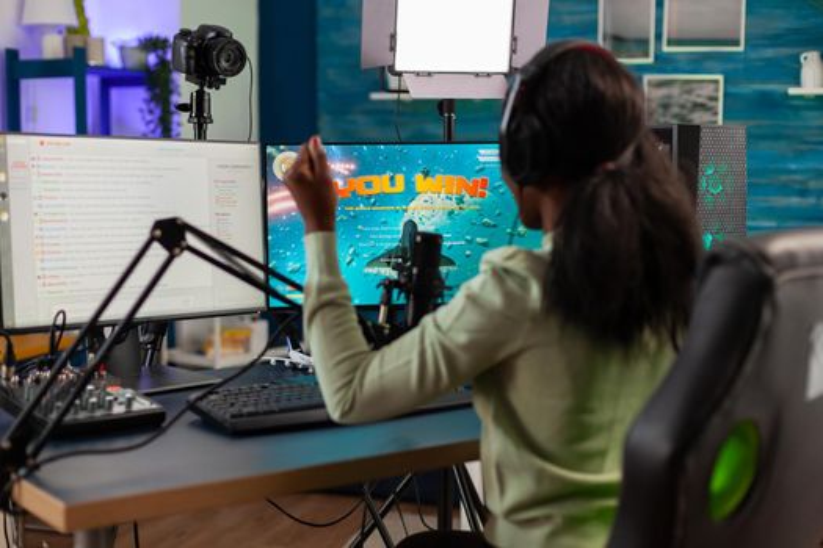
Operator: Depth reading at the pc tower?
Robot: 3.33 m
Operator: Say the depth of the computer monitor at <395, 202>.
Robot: 3.19 m
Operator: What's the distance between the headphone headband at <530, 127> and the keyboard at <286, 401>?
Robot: 0.64 m
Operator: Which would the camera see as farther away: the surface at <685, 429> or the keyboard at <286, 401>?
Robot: The keyboard at <286, 401>
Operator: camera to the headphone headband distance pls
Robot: 2.35 m
